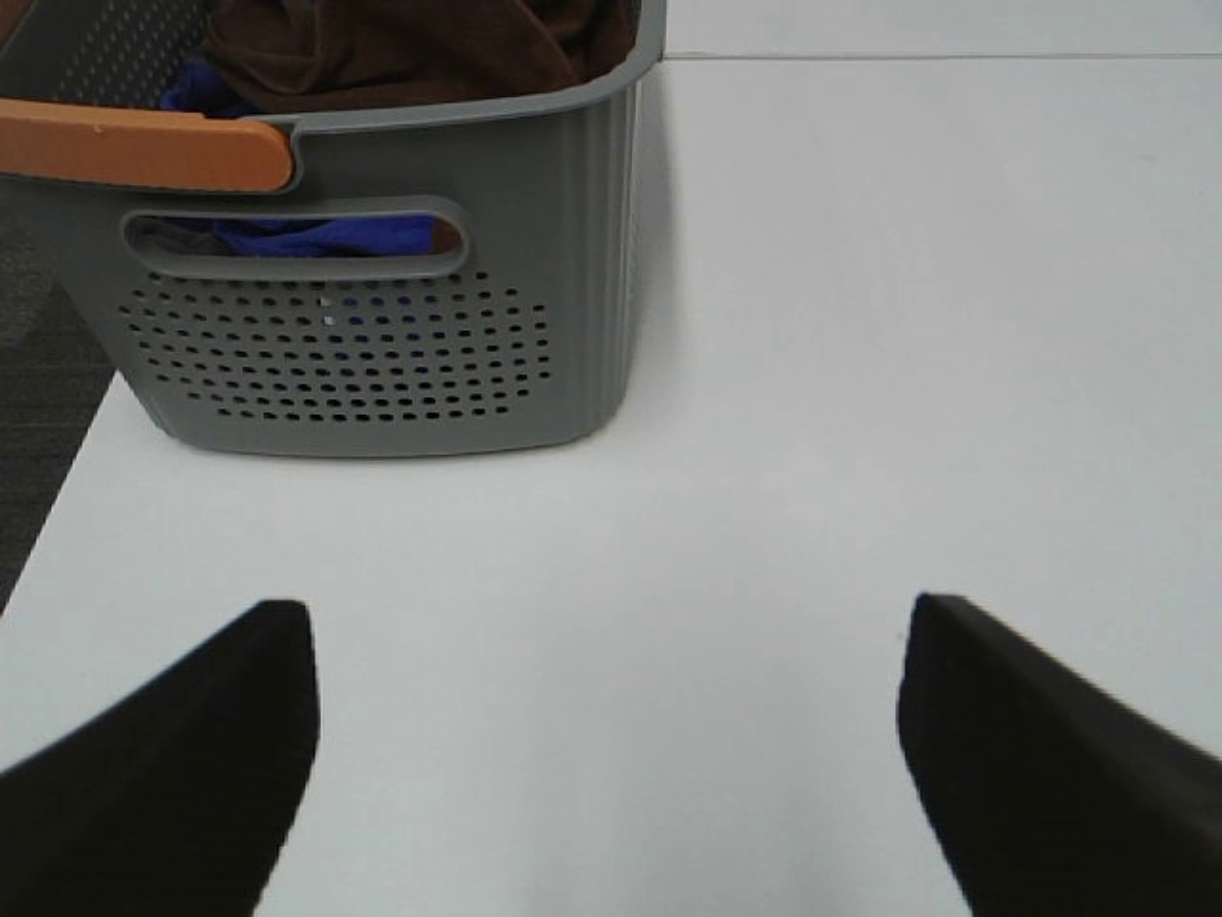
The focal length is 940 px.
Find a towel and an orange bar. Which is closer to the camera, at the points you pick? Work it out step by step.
Towel: at (403, 46), depth ~ 49.9 cm
Orange bar: at (144, 144), depth ~ 30.0 cm
Comparison: 30.0 < 49.9
Closer: orange bar
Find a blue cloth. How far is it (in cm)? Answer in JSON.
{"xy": [316, 234], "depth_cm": 43.5}
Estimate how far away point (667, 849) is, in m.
0.34
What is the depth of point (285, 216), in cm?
32.4
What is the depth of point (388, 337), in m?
0.38
